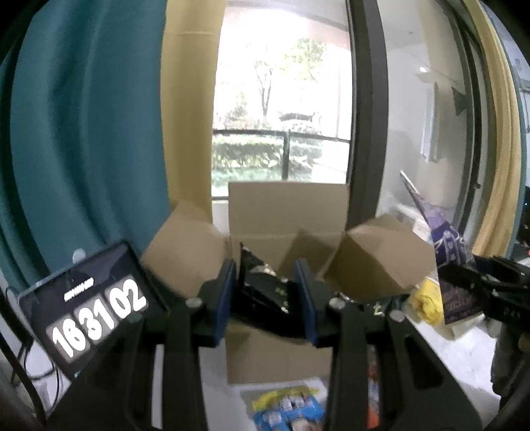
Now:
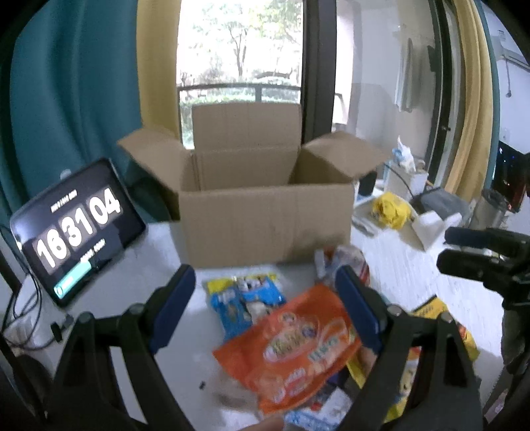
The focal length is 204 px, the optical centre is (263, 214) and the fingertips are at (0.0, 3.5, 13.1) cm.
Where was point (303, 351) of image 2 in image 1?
out of view
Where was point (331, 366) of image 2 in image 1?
out of view
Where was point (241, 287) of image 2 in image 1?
[285, 407]
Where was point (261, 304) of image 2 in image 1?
[304, 421]
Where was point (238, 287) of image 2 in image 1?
[283, 408]
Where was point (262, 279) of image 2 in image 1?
[305, 397]
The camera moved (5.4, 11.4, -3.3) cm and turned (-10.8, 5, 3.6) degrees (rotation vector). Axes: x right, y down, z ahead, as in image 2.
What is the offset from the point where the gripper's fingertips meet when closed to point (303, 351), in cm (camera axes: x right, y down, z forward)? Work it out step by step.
Match in image 1: out of view, so can't triangulate
Depth by eye ≈ 15.3 cm
Right of the camera ≈ 3.6 cm
Down from the camera ≈ 12.7 cm
Offset = (right, down, depth) - fingertips = (3.6, 12.7, 15.3) - (0.0, 3.5, 13.1) = (3.6, 9.2, 2.2) cm
Would closing now pinch that exact spot? no
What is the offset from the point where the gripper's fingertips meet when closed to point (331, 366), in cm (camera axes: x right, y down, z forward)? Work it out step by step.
Match in image 1: out of view, so can't triangulate
Depth by eye ≈ 13.9 cm
Right of the camera ≈ 6.2 cm
Down from the camera ≈ 13.9 cm
Offset = (right, down, depth) - fingertips = (6.2, 13.9, 13.9) - (0.0, 3.5, 13.1) = (6.2, 10.4, 0.8) cm
Would closing now pinch that exact spot? no
